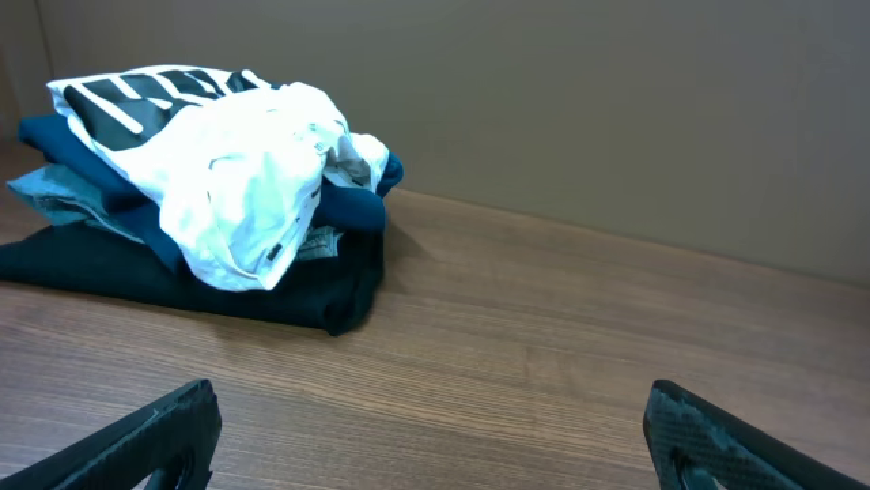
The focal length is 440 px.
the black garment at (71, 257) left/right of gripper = Left
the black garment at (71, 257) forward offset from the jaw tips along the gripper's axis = 22.4 cm
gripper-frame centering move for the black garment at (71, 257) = Left: 27.8 cm, down: 8.3 cm
